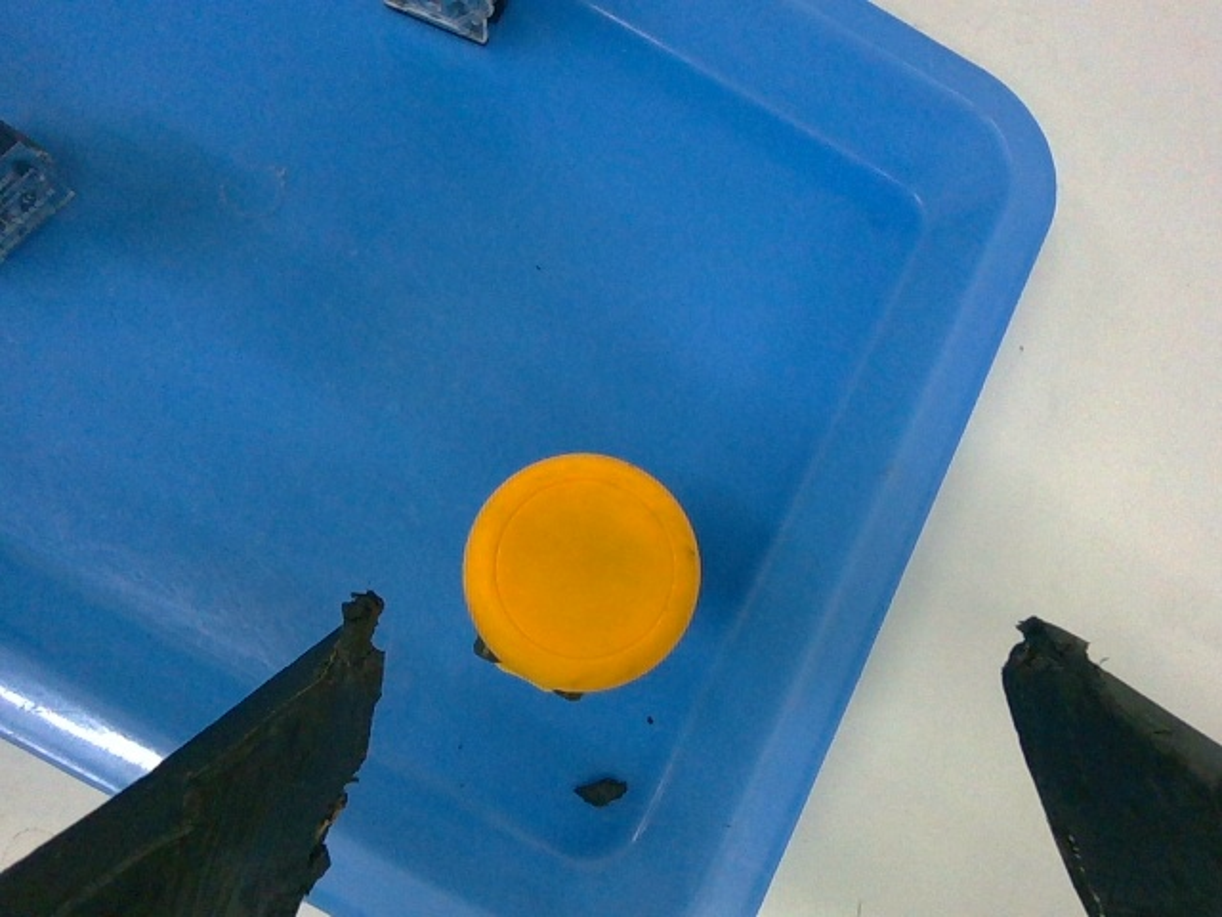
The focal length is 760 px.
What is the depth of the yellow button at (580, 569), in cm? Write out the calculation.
Real size: about 3.7 cm
Endpoints: (558, 455), (605, 689)
Size in the image = sqrt((605 - 558)^2 + (689 - 455)^2) = 239 px
Distance from the camera = focal length * real size / size in the image = 760 * 3.7 / 239 = 11.8 cm
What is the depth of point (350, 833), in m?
0.15
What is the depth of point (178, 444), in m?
0.19
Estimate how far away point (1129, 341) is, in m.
0.23
